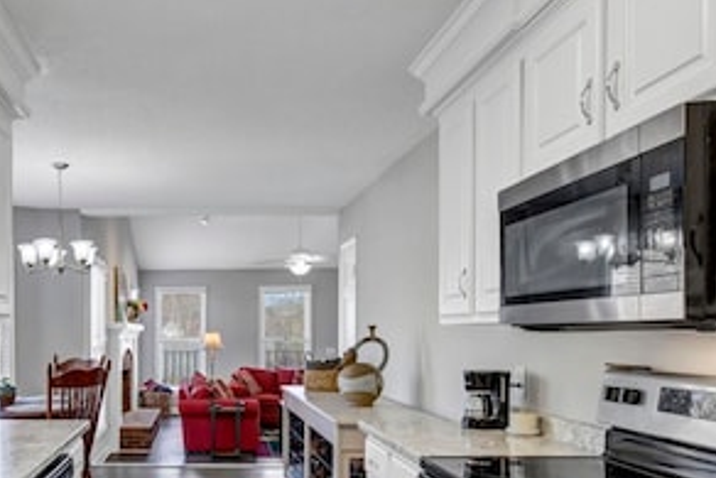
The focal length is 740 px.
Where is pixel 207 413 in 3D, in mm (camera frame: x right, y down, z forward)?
(-1495, 1730, 7069)

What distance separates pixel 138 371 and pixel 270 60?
30.5 feet

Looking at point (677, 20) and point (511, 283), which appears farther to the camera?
point (511, 283)

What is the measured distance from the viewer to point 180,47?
3059 millimetres

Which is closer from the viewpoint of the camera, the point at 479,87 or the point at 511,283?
the point at 511,283

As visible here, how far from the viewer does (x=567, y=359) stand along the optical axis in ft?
9.58

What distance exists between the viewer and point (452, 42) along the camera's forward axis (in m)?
3.08

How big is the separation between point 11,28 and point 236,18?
0.85 metres

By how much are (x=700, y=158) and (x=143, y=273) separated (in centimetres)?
1153

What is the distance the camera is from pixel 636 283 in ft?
5.94

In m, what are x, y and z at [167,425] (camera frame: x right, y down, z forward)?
(-2.67, 2.63, 9.91)

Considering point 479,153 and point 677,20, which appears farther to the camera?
point 479,153

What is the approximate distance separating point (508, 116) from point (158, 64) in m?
1.49

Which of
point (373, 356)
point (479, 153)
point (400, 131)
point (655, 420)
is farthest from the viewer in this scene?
point (373, 356)

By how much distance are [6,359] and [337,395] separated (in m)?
3.39

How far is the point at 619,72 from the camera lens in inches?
82.7

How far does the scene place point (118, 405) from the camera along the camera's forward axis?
7.71m

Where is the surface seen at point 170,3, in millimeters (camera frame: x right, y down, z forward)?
(-675, -828, 2650)

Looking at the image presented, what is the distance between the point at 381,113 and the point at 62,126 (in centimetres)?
177

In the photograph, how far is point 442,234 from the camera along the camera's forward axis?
328 centimetres

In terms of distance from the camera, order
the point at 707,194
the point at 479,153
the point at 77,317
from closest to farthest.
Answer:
the point at 707,194
the point at 479,153
the point at 77,317

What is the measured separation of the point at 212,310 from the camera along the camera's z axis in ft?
40.9

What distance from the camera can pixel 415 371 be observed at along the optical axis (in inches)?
186
